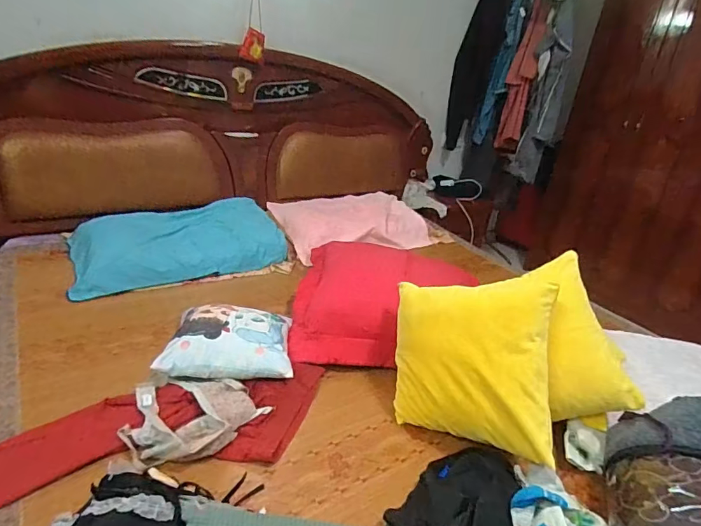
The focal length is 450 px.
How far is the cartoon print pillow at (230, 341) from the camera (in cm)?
107.3
